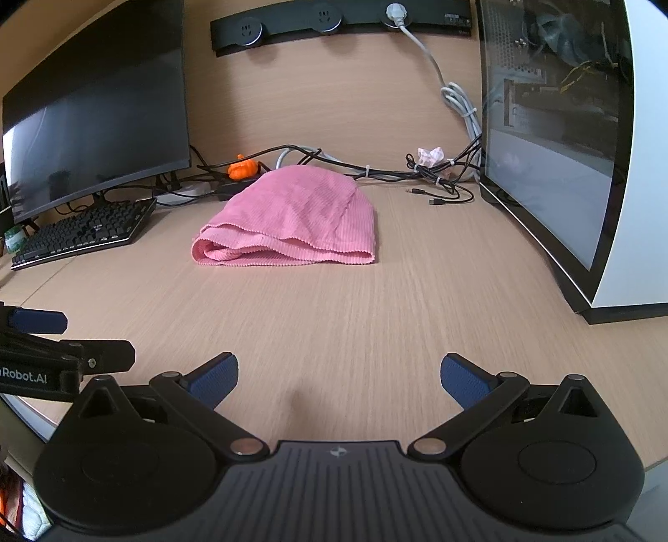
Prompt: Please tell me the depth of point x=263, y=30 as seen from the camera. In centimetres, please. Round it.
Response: 41 centimetres or so.

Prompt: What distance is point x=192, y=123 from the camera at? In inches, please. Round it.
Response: It's about 21 inches away.

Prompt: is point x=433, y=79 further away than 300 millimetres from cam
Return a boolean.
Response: true

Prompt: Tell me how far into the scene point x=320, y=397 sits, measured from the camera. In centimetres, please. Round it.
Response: I'd estimate 18 centimetres.

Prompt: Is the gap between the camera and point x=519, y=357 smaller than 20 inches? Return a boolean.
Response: true

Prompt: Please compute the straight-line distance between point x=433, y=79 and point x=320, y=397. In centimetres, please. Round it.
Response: Roughly 55 centimetres in a straight line.

